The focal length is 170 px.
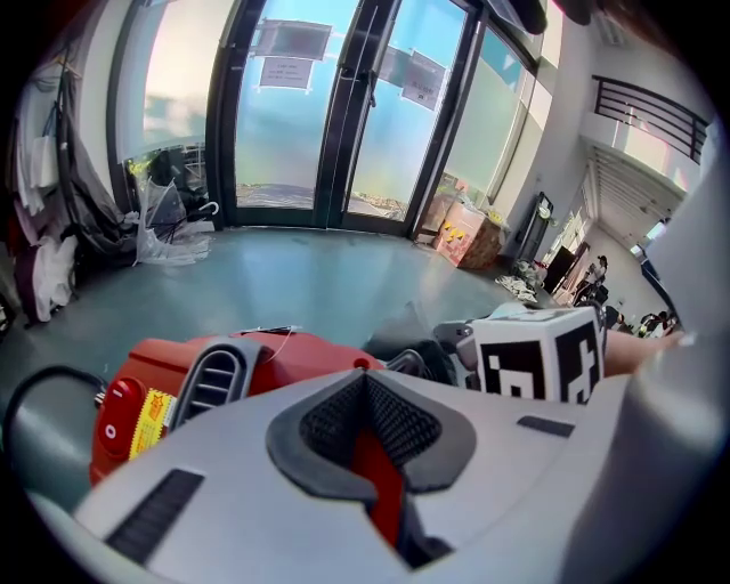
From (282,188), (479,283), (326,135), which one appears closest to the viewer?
(326,135)

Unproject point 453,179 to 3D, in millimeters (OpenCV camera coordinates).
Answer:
(808, -1007, 1319)

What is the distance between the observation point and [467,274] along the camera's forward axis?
1328 millimetres

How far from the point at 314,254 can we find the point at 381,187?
2.586ft

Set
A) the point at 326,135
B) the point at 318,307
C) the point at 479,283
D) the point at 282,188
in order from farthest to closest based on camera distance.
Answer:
1. the point at 479,283
2. the point at 282,188
3. the point at 326,135
4. the point at 318,307

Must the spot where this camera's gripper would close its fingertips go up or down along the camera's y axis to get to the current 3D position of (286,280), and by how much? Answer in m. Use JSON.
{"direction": "up", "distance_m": 0.099}

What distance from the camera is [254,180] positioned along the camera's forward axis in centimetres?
95.7

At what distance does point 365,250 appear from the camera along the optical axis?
1.206 meters

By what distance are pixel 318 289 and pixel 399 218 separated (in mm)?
1078

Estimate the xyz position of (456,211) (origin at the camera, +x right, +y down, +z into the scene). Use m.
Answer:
(0.822, -0.699, 1.363)

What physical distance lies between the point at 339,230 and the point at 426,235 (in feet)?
2.727

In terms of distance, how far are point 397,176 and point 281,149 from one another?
0.879m

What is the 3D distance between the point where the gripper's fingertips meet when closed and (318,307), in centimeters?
63.5

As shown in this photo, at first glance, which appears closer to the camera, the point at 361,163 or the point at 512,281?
the point at 361,163

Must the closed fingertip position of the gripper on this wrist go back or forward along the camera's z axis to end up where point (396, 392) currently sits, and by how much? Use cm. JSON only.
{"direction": "back", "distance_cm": 2.9}

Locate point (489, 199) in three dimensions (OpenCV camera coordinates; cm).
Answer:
(131.7, -95.6, 146.2)

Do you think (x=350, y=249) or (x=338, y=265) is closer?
(x=338, y=265)

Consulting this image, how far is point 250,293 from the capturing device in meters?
0.675

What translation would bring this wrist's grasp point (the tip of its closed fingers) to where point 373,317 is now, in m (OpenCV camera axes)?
(0.028, 0.069, 0.626)

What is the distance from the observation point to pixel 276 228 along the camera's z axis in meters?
1.184

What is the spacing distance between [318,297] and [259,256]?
47.5 centimetres

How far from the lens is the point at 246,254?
2.854 feet

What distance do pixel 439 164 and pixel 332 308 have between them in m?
1.419

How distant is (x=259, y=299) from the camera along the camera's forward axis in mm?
665

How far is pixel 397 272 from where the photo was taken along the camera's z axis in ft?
3.531

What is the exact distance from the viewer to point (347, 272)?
950 mm

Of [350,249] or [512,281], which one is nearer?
[350,249]
